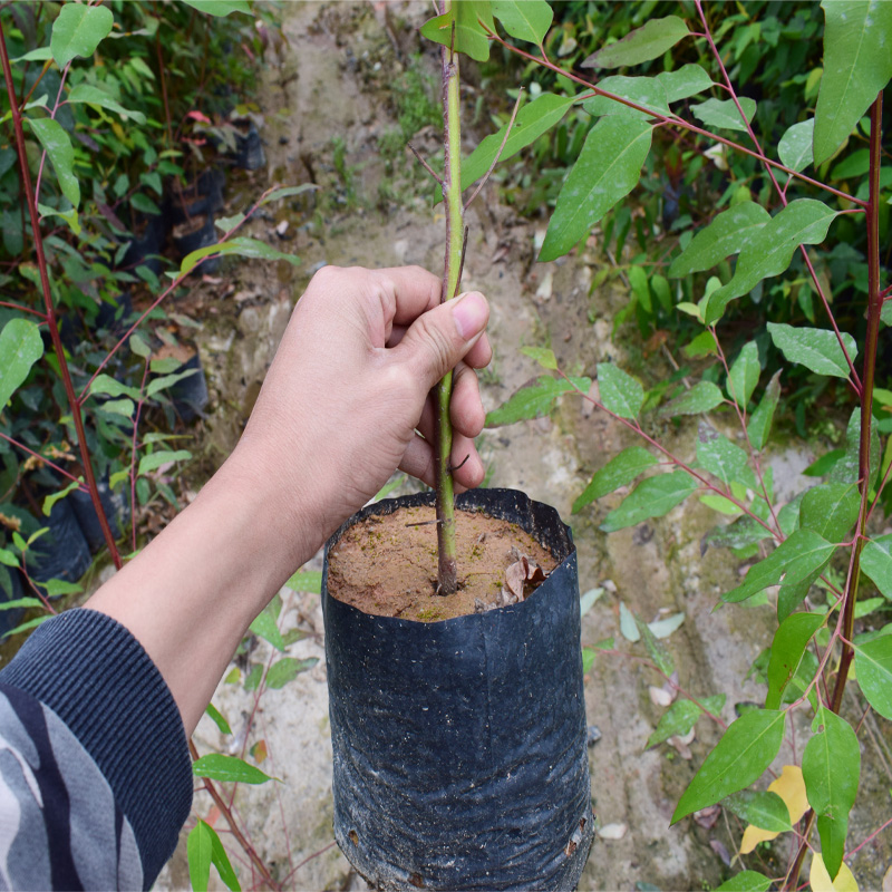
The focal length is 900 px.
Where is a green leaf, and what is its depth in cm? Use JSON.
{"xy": [831, 783], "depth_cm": 42.9}
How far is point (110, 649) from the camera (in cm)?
44.8
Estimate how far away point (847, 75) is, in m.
0.383
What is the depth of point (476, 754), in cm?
53.3
